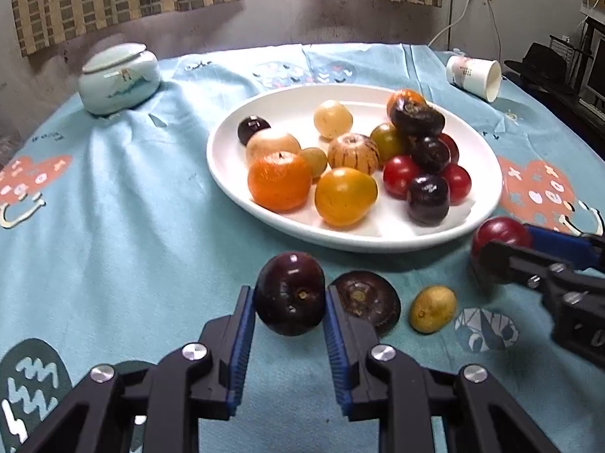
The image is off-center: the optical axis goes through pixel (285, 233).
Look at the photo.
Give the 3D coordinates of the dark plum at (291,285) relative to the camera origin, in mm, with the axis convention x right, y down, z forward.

(2, 25, 108)

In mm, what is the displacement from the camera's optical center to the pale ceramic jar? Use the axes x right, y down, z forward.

(-231, -200, 363)

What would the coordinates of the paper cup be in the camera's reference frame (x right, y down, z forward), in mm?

(300, -217, 381)

